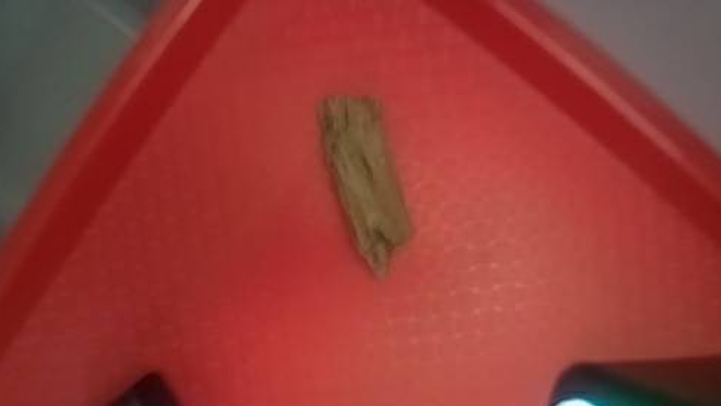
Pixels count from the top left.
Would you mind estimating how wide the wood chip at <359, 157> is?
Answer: Around 0.020 meters, I'd say.
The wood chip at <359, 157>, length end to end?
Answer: Around 0.061 meters long.
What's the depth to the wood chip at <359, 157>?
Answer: I'd estimate 0.165 meters.
